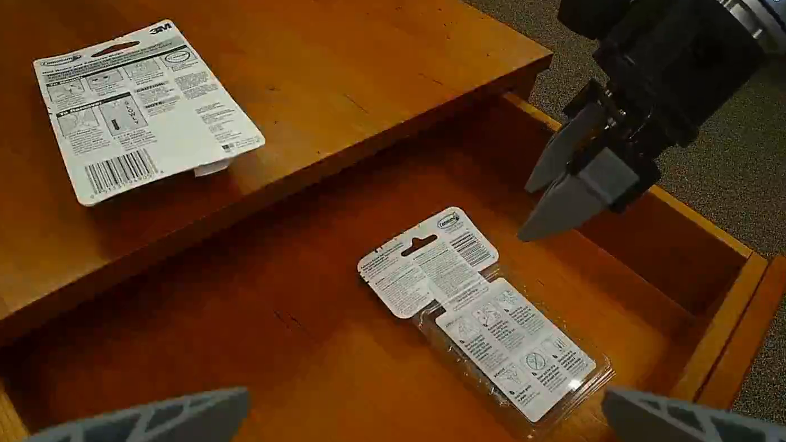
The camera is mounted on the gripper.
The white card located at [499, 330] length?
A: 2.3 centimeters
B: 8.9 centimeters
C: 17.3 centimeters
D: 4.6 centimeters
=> B
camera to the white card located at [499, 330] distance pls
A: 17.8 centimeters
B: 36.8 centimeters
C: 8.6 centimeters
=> B
